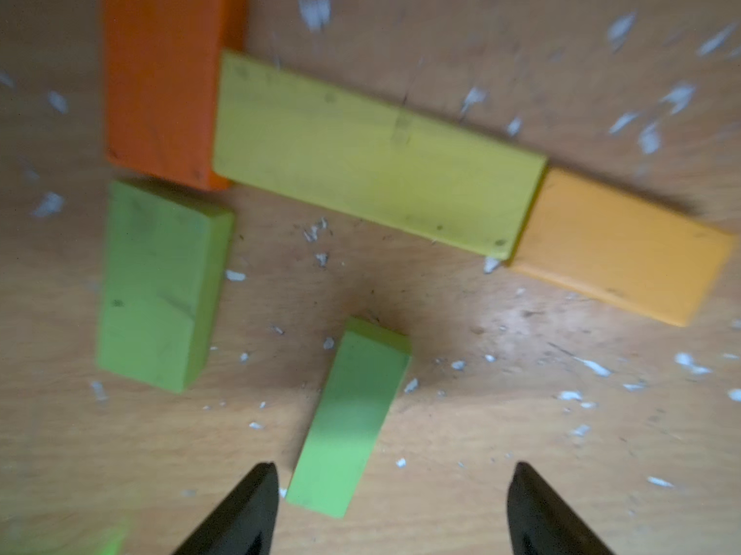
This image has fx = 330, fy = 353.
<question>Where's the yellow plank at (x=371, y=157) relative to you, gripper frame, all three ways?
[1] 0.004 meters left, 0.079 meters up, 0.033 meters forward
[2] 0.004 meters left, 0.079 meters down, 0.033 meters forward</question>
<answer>[1] 0.004 meters left, 0.079 meters up, 0.033 meters forward</answer>
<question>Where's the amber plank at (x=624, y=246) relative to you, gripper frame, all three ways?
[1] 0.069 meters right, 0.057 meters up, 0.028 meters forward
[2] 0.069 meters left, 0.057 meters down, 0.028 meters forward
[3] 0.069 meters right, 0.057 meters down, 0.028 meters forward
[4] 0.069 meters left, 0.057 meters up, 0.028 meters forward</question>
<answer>[1] 0.069 meters right, 0.057 meters up, 0.028 meters forward</answer>
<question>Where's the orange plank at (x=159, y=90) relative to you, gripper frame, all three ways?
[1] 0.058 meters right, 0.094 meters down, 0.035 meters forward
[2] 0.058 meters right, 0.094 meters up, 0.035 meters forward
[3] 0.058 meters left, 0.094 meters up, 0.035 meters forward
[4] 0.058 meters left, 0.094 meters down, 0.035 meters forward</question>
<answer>[3] 0.058 meters left, 0.094 meters up, 0.035 meters forward</answer>
